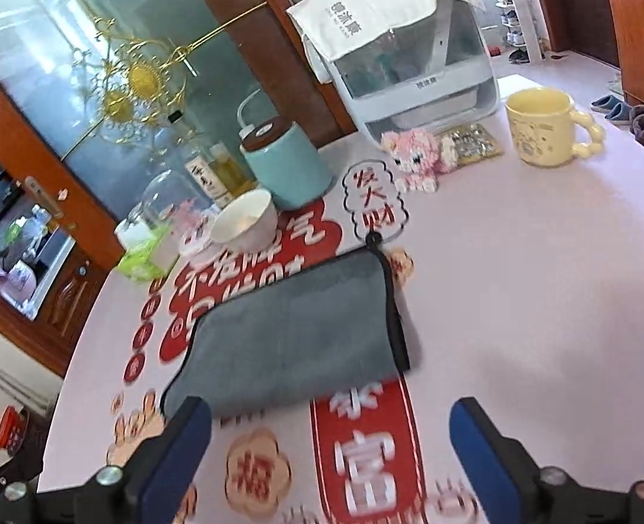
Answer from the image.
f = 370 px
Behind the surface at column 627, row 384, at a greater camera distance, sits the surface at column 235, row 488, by 10.2 centimeters.
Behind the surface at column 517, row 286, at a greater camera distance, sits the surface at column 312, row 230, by 22.3 centimeters.
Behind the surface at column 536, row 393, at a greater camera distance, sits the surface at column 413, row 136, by 20.2 centimeters.
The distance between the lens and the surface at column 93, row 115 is 67.1 centimeters.
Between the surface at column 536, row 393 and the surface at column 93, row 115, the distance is 93.8 centimeters.
